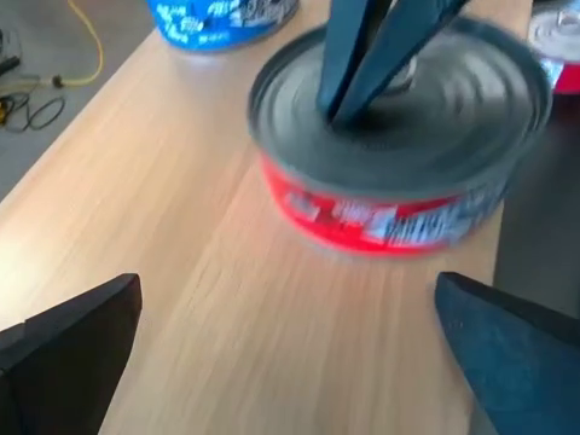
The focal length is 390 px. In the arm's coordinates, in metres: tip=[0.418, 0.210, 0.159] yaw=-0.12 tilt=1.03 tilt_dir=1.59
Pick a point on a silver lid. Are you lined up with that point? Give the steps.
Silver lid: pixel (395, 133)
Going straight down, the gripper lands at: (298, 312)
Error right in the image ≈ 0.037 m
Error up in the image ≈ 0.040 m
Image right, in the arm's axes = (cos(yaw), sin(yaw)) = (cos(-0.12), sin(-0.12)) = (0.993, -0.120)
Image up, in the arm's axes = (-sin(yaw), cos(yaw)) = (0.120, 0.993)
Move = error right × image right + error up × image up = 0.037 × (0.993, -0.120) + 0.040 × (0.120, 0.993) = (0.042, 0.035) m
Goal = tip + move = (0.418, 0.210) + (0.042, 0.035) = (0.460, 0.245) m
Length of the move = √(0.042² + 0.035²) = 0.055 m
Lined up (within 0.02 m)? 0.055 ≥ 0.02, so no
